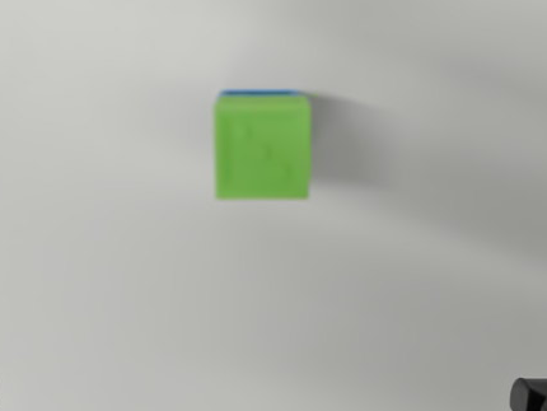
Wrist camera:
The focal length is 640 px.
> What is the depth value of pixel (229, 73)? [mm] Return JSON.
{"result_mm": 453}
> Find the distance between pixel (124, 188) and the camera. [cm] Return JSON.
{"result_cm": 47.3}
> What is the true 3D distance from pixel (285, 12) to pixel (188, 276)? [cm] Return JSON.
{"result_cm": 20.5}
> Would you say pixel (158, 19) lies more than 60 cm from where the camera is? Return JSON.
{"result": false}
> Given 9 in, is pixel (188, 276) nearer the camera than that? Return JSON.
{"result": false}
